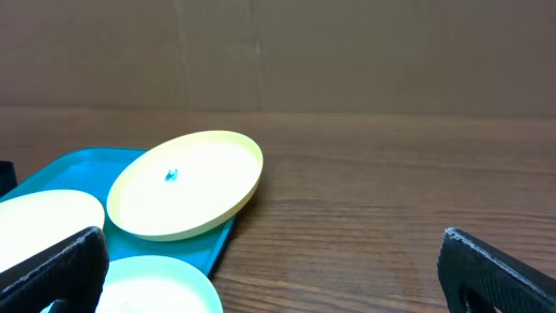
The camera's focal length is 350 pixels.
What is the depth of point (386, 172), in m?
0.454
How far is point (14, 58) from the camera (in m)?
0.753
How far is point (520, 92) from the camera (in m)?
0.558
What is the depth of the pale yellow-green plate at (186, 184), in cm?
38.9
